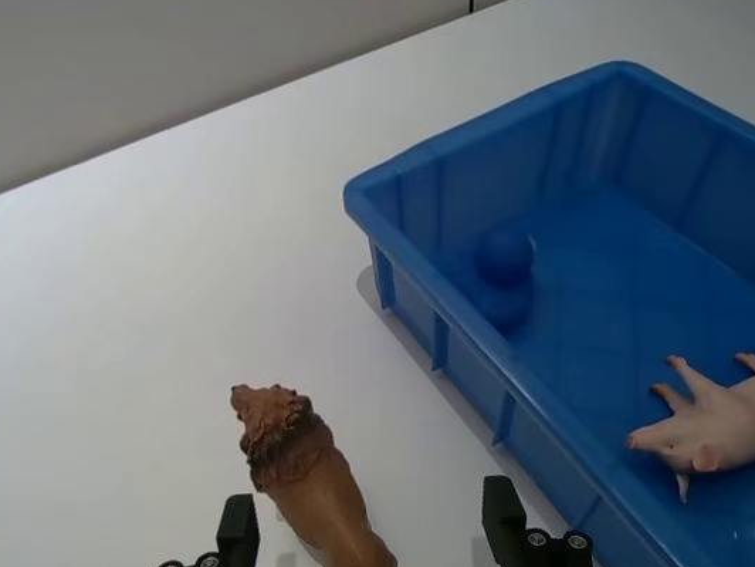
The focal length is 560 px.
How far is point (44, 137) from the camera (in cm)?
39.9
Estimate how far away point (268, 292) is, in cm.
31.3
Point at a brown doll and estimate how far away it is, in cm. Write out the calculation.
Pixel: (317, 496)
Edges: (284, 519), (356, 482)
Apparent size = sqrt((356 - 284)^2 + (519 - 482)^2) = 81 px
Real size: about 2.7 cm
Depth = focal length * real size / apparent size = 560 * 2.7 / 81 = 18.7 cm
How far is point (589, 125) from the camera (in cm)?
30.2
